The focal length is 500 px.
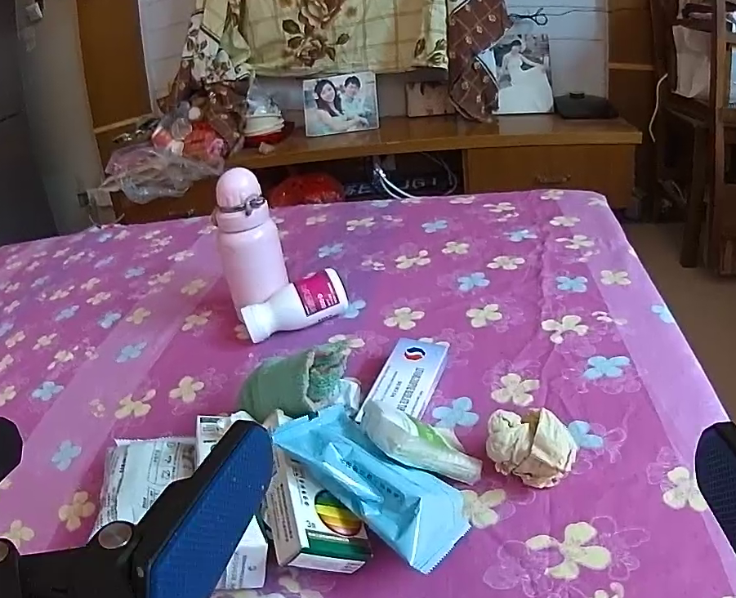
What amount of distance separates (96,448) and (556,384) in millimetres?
421

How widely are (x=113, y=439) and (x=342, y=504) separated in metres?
0.260

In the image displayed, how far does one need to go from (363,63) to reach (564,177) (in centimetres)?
75.7

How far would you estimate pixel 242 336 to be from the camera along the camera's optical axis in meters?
0.538

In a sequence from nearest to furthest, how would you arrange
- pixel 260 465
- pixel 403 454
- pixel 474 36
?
1. pixel 260 465
2. pixel 403 454
3. pixel 474 36

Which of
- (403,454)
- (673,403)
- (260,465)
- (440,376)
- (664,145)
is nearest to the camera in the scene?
(260,465)

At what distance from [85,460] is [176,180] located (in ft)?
4.285

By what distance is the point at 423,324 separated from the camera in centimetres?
50.5

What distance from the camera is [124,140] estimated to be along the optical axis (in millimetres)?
1607

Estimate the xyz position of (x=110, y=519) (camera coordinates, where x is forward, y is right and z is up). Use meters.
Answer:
(0.267, -0.169, -0.135)

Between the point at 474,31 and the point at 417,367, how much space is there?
1.264m

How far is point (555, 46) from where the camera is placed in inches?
58.42

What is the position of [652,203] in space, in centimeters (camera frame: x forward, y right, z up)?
(158.9, 101.4, 34.8)

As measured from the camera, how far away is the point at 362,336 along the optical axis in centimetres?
50.4

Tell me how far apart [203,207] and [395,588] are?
1.506 m

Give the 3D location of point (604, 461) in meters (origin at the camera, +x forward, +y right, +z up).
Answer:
(0.313, 0.161, -0.117)

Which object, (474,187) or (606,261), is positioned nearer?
(606,261)

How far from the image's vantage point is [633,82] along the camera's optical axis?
1455 mm

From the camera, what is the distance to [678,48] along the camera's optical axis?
123.7cm

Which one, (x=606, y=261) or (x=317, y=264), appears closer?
(x=606, y=261)

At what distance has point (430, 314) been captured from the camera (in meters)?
0.520

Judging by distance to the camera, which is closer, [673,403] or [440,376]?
[673,403]

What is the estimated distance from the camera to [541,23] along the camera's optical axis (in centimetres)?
144.8
